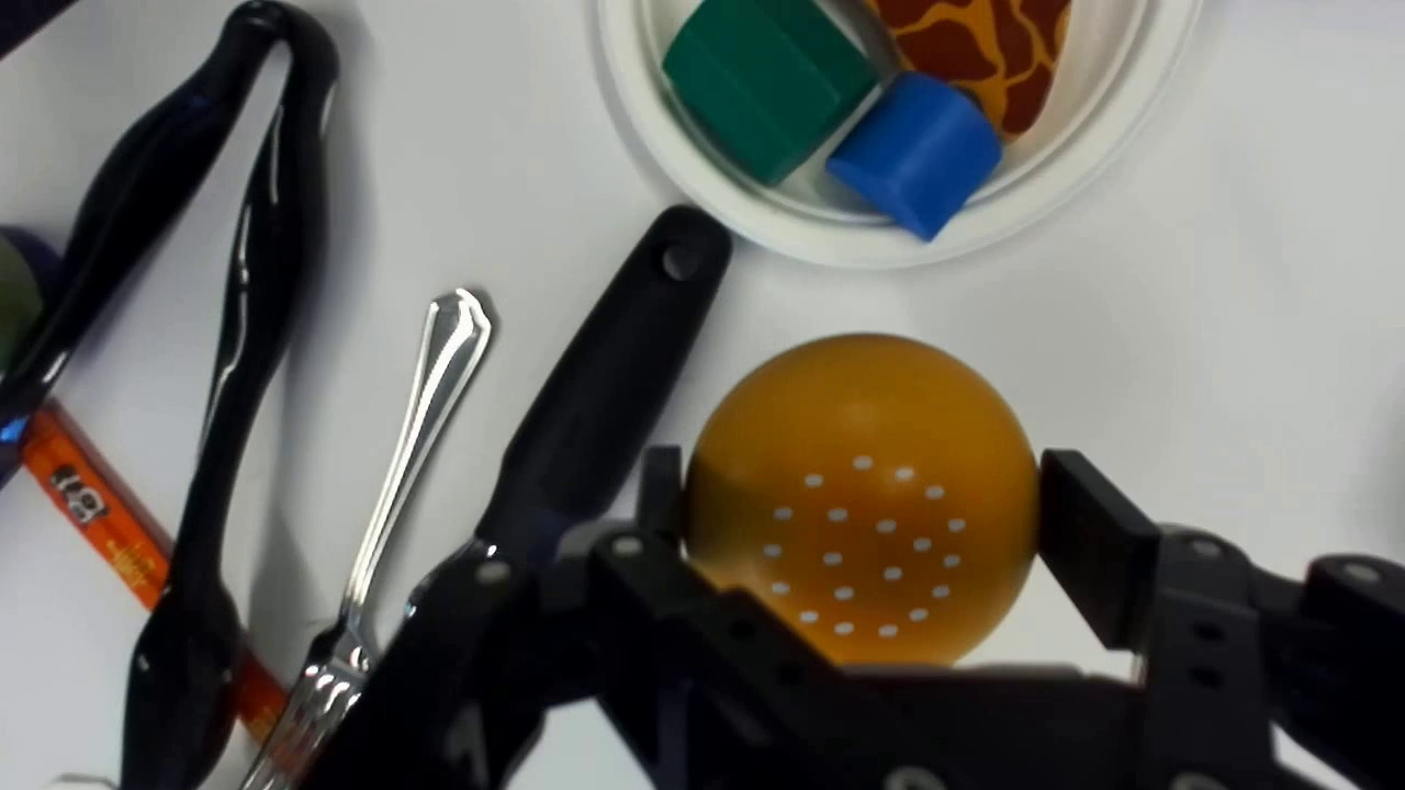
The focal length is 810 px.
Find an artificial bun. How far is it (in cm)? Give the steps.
Pixel: (862, 427)
Opposite edges: (724, 398), (1019, 592)
Apparent size = √((1019 − 724)² + (592 − 398)²) = 353 px
Physical size ≈ 7.0 cm
Distance = focal length × physical size ÷ apparent size = 810 × 7.0 ÷ 353 = 16.1 cm
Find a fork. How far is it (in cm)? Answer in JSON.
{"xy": [422, 412], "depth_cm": 26.1}
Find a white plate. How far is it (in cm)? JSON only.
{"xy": [877, 250], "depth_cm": 21.5}
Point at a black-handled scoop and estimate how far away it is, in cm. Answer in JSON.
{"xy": [614, 373], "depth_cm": 21.9}
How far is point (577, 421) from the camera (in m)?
0.222
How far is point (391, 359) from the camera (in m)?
0.261
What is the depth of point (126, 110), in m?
0.257
